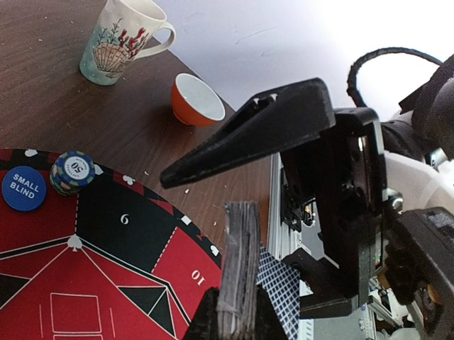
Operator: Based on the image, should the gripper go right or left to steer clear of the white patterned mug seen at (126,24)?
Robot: Right
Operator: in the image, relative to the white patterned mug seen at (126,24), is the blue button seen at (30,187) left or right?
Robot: Left
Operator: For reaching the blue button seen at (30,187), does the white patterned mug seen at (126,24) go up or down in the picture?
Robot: Down
